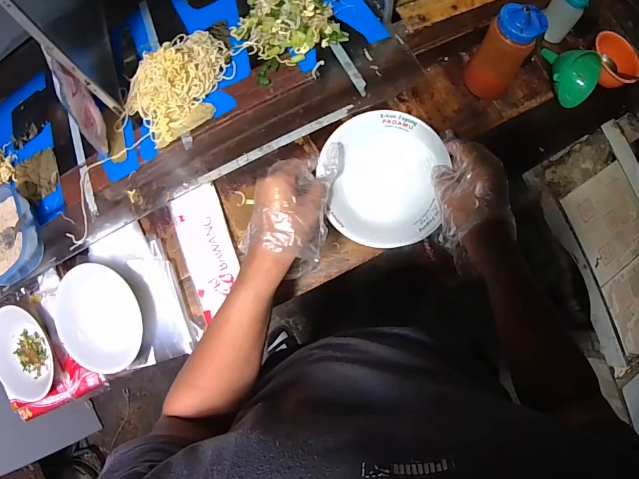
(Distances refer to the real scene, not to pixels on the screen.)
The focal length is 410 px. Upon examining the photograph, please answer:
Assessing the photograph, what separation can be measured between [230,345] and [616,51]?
78.9cm

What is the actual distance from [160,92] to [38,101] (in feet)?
0.851

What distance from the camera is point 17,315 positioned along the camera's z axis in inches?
21.48

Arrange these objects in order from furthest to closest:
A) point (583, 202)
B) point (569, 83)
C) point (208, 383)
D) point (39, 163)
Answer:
point (583, 202) > point (569, 83) > point (39, 163) > point (208, 383)

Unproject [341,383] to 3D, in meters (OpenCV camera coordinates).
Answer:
(0.018, 0.123, 0.329)

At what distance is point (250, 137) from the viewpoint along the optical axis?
1.513ft

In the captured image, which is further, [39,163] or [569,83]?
[569,83]

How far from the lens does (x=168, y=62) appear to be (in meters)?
0.416

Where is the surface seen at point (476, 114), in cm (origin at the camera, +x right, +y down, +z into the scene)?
(24.8, -19.2, 58.1)

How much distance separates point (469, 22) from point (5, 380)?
98.8 cm

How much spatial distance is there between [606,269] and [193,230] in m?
0.929

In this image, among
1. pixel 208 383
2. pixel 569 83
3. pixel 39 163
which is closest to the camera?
pixel 208 383

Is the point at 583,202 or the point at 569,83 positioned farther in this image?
the point at 583,202

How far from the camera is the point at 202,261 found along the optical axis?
22.08 inches

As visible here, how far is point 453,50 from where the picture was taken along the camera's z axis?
0.591 metres

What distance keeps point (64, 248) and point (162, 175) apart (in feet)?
0.552

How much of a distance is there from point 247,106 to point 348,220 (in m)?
0.184

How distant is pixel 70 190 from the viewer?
18.05 inches

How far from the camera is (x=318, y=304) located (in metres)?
1.425

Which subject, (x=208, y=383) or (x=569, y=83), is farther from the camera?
(x=569, y=83)

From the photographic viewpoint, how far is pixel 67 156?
470 millimetres

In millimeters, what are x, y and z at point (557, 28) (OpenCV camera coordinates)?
(429, -368, 561)

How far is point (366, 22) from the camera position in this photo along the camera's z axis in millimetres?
472
